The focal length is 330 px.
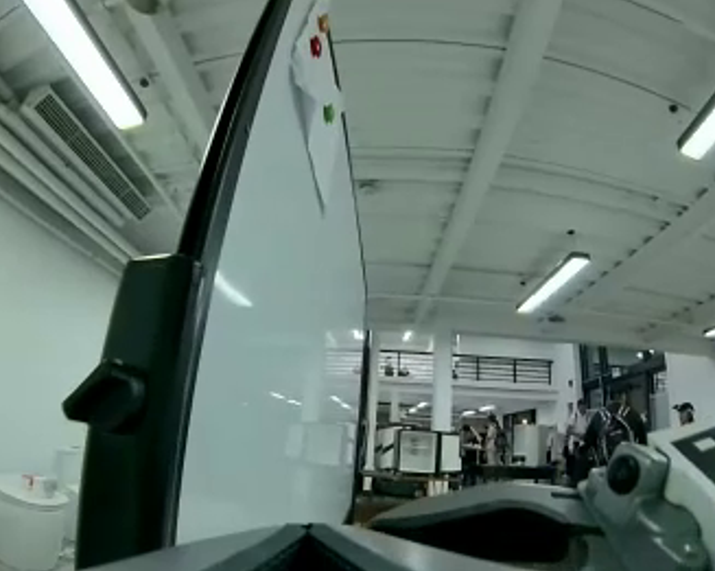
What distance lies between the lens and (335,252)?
23.04 inches

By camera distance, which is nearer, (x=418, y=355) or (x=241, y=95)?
(x=241, y=95)

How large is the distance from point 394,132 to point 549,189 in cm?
130.1

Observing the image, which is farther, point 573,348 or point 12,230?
point 573,348

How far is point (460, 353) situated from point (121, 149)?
4.067 meters

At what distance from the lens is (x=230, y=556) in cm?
6.4

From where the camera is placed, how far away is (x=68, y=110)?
1.651 m

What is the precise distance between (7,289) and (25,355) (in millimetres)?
577

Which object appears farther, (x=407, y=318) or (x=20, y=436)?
(x=407, y=318)

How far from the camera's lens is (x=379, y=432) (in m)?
3.628

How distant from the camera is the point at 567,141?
2106 mm

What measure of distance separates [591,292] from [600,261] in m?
0.679

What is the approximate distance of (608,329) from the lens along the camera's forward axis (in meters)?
3.999

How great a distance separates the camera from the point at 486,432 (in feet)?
13.234

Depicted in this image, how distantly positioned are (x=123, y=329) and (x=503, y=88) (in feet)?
7.123

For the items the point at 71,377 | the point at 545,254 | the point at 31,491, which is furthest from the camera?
the point at 545,254

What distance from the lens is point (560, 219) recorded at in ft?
9.250

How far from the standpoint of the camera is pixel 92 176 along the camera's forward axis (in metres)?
2.155

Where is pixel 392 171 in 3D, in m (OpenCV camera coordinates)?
(0.271, -0.868, 2.573)

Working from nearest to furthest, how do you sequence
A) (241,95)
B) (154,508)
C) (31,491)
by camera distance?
(154,508) → (241,95) → (31,491)

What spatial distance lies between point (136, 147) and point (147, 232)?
112.2 centimetres

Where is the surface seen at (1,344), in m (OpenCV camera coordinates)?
(-2.770, 0.280, 1.698)

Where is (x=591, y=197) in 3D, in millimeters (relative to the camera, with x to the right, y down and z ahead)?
(1897, -785, 2533)
